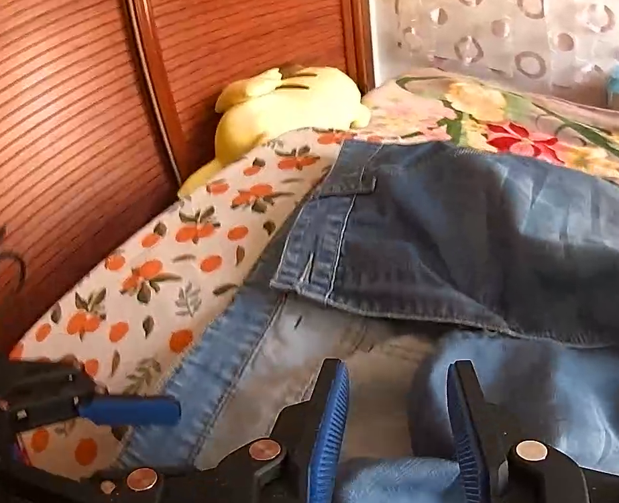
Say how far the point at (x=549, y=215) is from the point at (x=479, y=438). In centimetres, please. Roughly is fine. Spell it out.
Twenty centimetres.
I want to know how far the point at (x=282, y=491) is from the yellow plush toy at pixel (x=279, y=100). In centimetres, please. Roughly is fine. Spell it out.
Eighty-five centimetres.
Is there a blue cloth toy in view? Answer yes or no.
No.
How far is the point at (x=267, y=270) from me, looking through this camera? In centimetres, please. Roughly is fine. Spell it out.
Thirty-one centimetres.
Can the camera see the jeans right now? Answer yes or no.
Yes.
